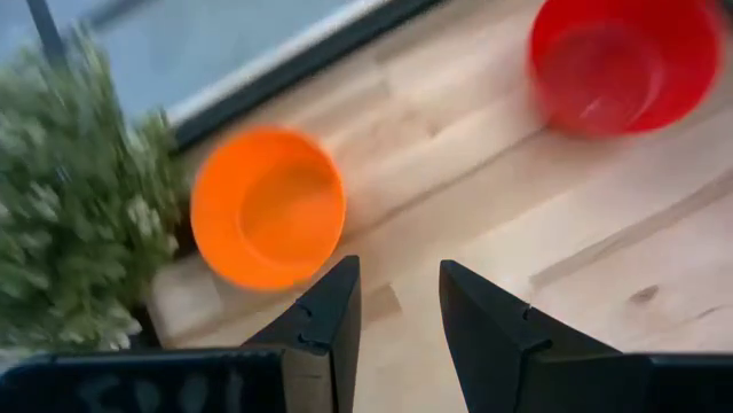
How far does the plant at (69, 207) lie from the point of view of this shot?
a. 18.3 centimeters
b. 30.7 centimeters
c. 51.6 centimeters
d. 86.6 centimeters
a. 18.3 centimeters
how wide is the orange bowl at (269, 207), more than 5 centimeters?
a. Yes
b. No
a. Yes
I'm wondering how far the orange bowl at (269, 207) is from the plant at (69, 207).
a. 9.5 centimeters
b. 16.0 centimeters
b. 16.0 centimeters
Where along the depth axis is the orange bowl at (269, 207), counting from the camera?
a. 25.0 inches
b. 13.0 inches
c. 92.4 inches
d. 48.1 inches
b. 13.0 inches
